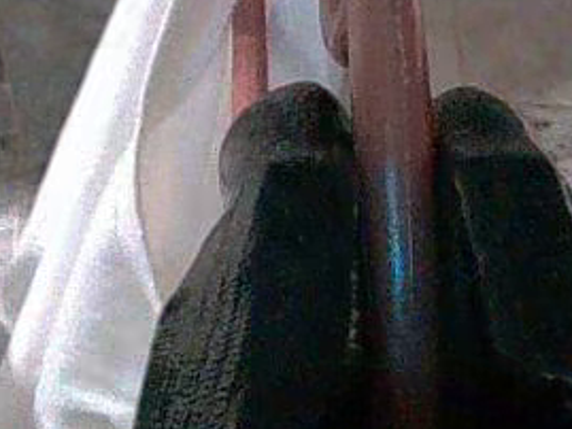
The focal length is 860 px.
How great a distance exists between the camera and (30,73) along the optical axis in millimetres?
888

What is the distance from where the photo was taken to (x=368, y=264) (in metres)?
0.07

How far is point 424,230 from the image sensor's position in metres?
0.07

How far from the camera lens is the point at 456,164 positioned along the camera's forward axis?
7.2 cm

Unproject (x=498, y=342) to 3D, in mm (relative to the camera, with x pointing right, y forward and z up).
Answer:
(15, 60, -9)

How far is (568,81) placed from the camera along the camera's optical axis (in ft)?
3.38

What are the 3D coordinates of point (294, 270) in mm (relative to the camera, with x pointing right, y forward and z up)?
(1, 64, -4)

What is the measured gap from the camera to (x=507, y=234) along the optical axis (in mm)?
67

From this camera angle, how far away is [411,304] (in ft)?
0.23

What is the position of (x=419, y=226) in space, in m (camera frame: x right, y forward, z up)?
(0.011, 0.072, -0.001)

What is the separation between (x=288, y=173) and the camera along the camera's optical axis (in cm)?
7.0

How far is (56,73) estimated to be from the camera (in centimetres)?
89.4

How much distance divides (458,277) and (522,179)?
0.01 meters
